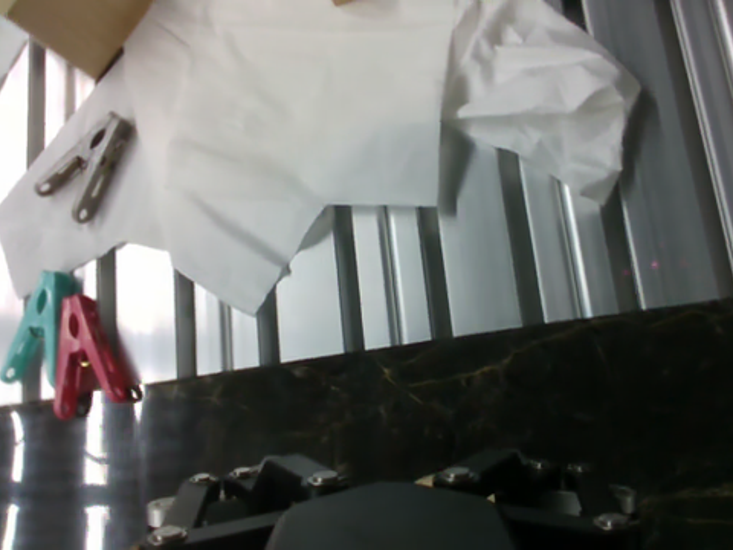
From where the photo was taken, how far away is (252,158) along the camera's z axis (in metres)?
0.332

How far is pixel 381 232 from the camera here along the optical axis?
0.319 metres

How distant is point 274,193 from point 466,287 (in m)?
0.101

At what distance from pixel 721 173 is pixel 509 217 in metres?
0.091

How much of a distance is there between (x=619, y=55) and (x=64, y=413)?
0.302 m

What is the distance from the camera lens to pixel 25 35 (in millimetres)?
387

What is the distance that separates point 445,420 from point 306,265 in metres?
0.096

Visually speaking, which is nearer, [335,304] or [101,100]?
[335,304]

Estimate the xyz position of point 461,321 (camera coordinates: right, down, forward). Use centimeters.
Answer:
(4.2, 2.1, 30.2)

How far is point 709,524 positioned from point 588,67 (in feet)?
0.623

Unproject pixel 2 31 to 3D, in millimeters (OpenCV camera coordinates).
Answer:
(-200, -134, 390)

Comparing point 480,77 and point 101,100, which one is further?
point 101,100

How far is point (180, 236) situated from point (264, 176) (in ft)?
0.164

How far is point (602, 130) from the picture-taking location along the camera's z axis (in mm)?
294

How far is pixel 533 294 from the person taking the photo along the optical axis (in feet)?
0.975

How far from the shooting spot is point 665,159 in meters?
0.295

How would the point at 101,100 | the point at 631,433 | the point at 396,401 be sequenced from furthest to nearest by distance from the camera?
the point at 101,100 > the point at 396,401 > the point at 631,433

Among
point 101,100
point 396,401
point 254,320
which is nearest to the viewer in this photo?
point 396,401

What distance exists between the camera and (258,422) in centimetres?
31.3

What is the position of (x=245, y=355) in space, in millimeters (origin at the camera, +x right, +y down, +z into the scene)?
(-56, 37, 322)

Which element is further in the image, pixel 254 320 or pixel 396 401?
pixel 254 320

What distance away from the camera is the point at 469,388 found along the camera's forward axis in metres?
0.294

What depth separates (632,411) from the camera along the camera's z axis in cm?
27.7
